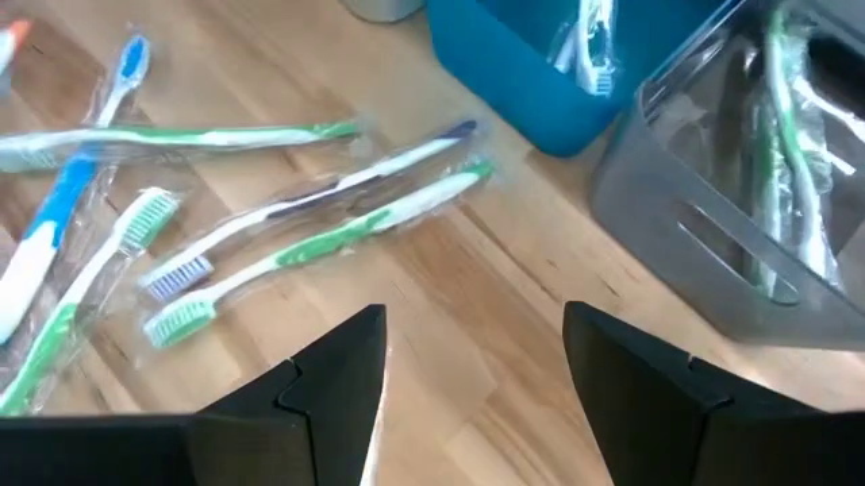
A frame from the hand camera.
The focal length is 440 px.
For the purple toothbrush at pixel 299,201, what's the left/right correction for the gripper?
8.2cm left.
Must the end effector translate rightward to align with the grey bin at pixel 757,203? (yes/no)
Yes.
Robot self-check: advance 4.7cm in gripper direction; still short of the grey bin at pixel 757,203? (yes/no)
Yes.
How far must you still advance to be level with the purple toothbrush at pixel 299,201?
About 11.6cm.
